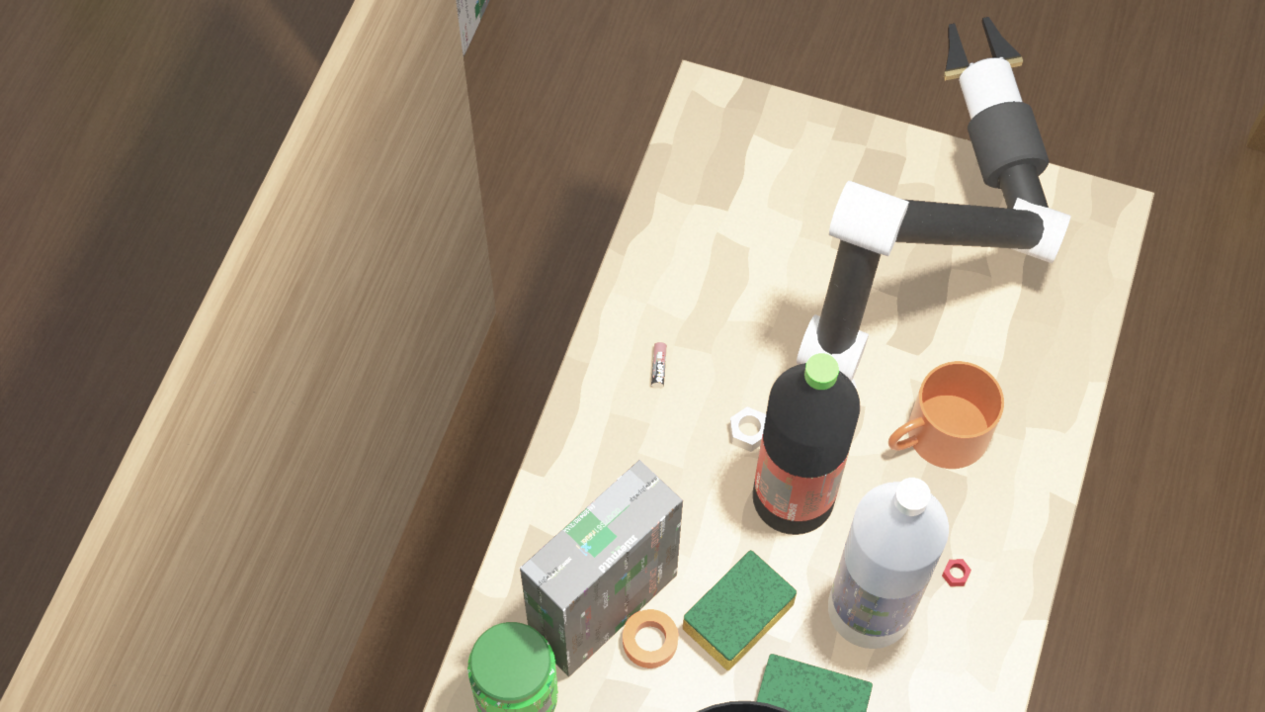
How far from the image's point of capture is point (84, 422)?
9.583 feet

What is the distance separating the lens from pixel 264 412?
80.13 inches

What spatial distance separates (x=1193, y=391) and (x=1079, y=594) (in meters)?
0.411

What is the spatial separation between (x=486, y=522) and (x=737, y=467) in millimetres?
955

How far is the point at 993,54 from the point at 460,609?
1229mm

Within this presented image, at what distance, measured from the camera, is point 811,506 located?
1.866 metres

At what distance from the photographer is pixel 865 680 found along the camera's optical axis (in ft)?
6.012

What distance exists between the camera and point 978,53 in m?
3.253

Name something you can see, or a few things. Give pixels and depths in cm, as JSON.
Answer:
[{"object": "sponge", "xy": [739, 609], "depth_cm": 185.4}, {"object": "nut", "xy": [962, 567], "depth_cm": 190.9}]

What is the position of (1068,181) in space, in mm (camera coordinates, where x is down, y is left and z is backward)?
(-203, -508, -2132)

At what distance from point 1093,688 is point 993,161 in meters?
1.084

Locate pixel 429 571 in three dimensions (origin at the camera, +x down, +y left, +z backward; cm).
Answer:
(33.0, 31.2, -281.3)

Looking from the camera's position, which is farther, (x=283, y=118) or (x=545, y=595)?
(x=283, y=118)

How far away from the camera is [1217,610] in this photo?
2.792m

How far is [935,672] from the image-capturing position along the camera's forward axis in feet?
6.126

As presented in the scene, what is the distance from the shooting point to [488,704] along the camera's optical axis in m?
1.749

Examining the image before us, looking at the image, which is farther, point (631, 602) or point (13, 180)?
point (13, 180)
